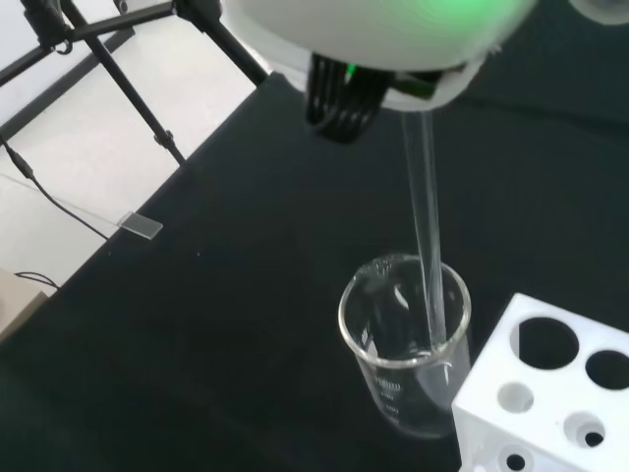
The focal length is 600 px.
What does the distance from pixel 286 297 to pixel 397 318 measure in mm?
123

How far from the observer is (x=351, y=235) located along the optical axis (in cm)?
48.0

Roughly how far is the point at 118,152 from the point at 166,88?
0.30m

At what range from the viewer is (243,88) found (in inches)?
75.96

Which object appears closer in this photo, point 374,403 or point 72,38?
point 374,403

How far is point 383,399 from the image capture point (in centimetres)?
33.5

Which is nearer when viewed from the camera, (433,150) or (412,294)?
(412,294)

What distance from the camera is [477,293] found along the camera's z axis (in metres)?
0.42

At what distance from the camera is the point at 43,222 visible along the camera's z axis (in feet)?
5.86

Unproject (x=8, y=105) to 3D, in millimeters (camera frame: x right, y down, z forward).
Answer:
(-1073, -456, 2104)

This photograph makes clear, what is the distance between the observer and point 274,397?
15.82 inches

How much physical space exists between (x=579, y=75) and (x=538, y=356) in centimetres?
34.0

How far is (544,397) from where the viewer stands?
26.9 cm

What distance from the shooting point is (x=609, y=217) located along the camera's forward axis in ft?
1.41

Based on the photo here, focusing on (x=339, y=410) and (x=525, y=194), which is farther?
(x=525, y=194)

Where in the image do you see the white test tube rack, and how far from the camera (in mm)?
[550,394], 269 mm

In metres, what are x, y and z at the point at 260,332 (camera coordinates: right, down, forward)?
(-0.041, 0.070, 0.439)

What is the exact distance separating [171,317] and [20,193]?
167.0cm
